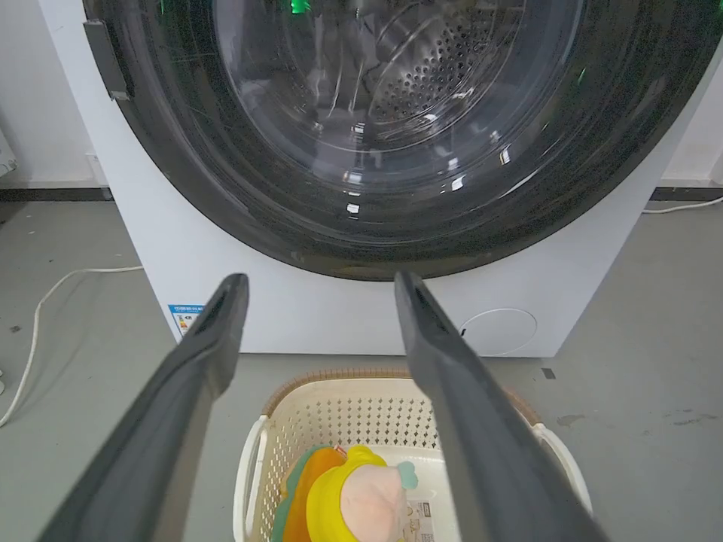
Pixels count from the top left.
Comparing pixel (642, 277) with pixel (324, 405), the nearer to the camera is pixel (324, 405).
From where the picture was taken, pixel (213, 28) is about 30.5cm away.
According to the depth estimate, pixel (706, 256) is 87.5cm from the camera.
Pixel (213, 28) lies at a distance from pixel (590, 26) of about 31.5cm.
